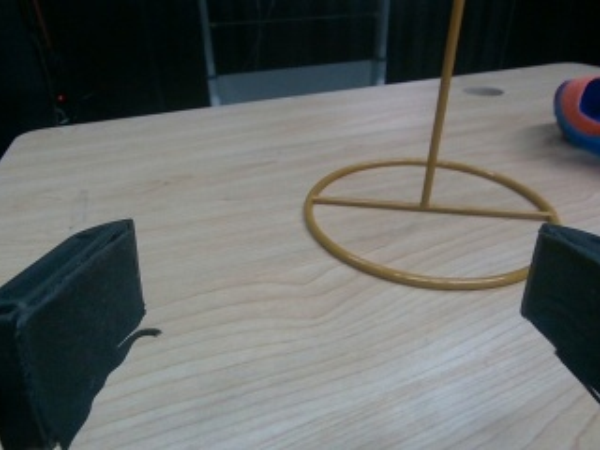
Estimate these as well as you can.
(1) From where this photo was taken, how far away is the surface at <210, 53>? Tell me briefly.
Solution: From where the picture was taken, the surface at <210, 53> is about 63.0 inches away.
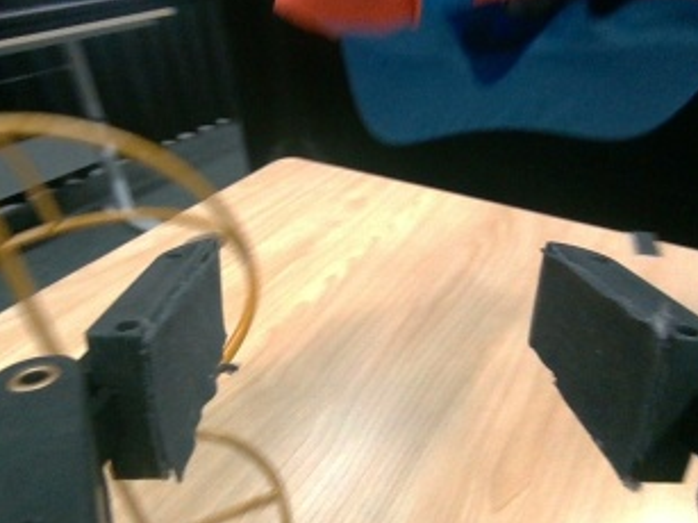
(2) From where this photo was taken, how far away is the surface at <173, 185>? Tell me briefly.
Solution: From where the picture was taken, the surface at <173, 185> is about 83.2 inches away.
